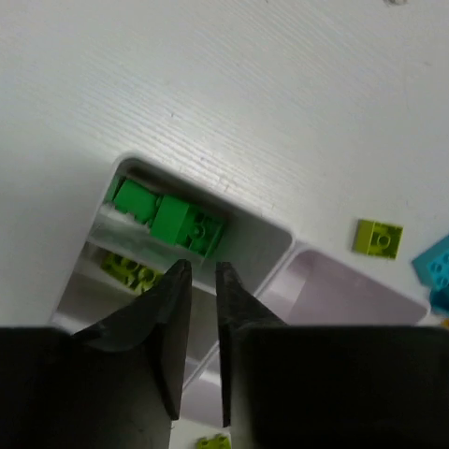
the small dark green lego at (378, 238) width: 38 millimeters.
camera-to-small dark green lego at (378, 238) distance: 326 millimeters.
